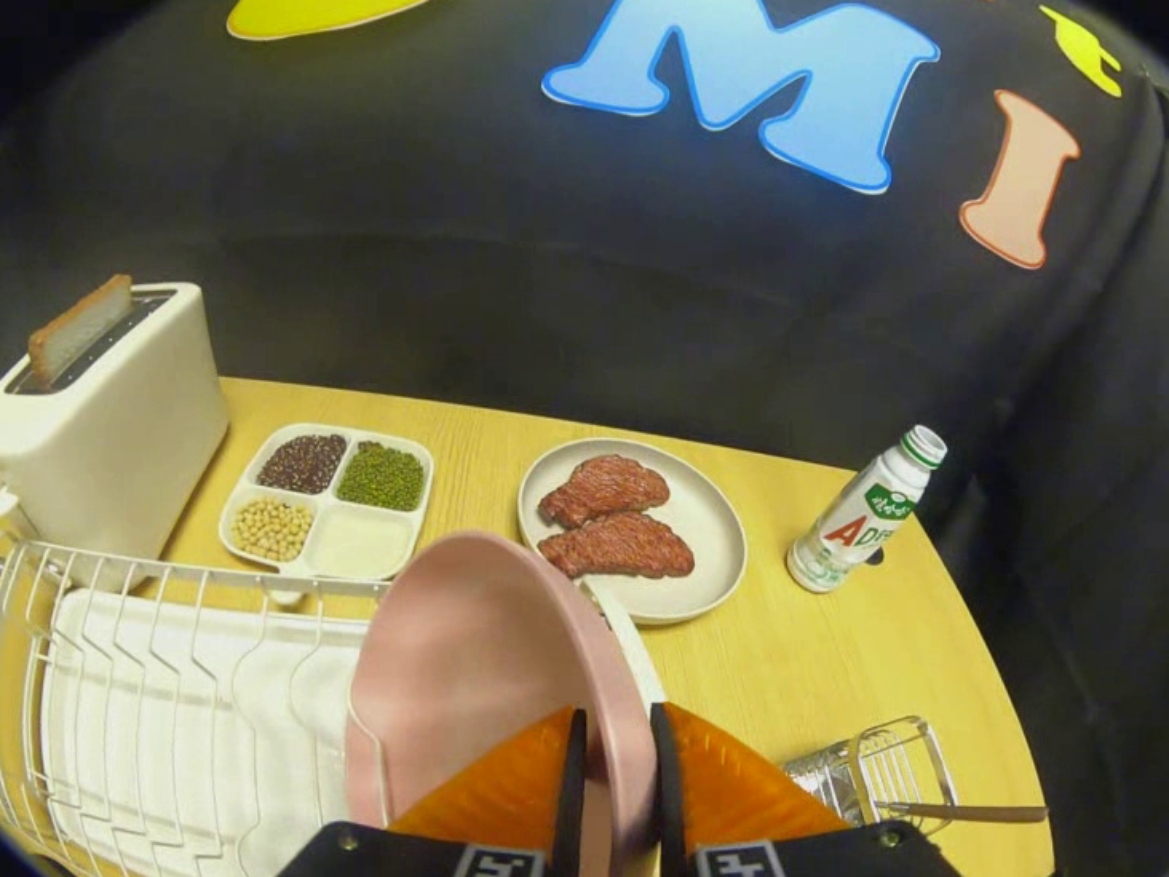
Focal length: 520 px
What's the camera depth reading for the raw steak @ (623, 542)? Estimated at 42.3 centimetres.
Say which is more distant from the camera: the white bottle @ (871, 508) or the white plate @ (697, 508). The white plate, I'd say.
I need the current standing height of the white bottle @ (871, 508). I'd say 19.5 centimetres.
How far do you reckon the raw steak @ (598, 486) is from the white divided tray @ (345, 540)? About 22.1 centimetres apart.
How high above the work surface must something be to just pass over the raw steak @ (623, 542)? It reaches 2.5 centimetres.
